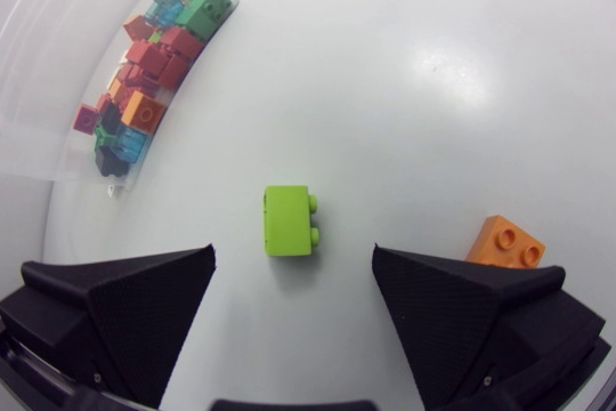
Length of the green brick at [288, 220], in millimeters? 32 millimeters
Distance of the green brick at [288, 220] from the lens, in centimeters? 11.2 centimeters
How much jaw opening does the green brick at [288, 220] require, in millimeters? 21 millimeters
